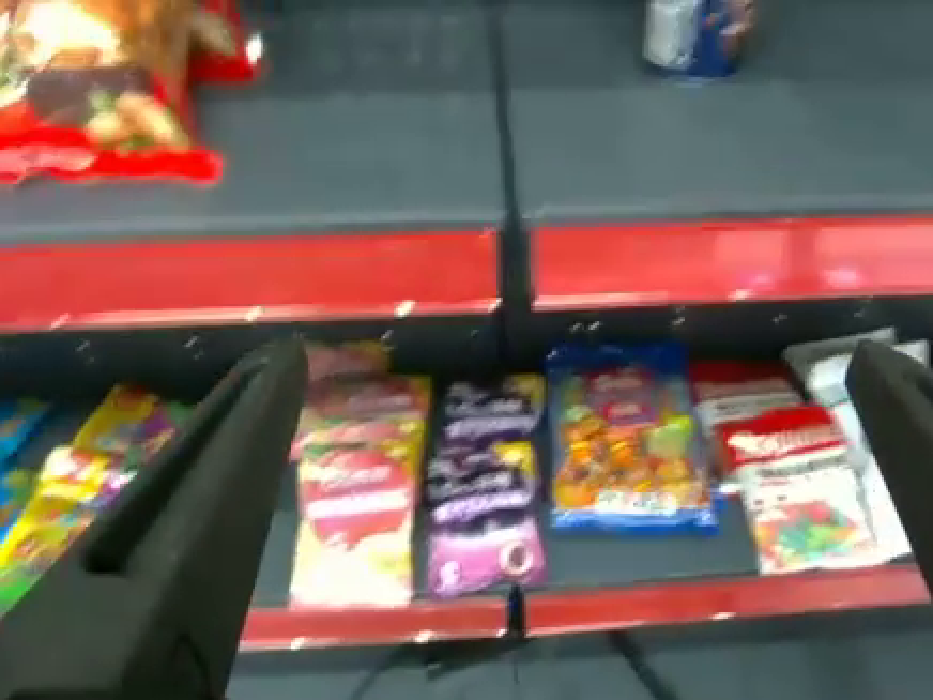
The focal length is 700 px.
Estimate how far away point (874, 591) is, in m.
0.680
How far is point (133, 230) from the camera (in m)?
0.338
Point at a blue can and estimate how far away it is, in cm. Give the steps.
Pixel: (698, 26)
Endpoints: (645, 37), (745, 37)
Size in pixels = 745 - 645 = 100 px
Actual size ≈ 6.2 cm
Depth = focal length · actual size / size in pixels = 700 · 6.2 / 100 = 43.4 cm
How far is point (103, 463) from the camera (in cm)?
72.8
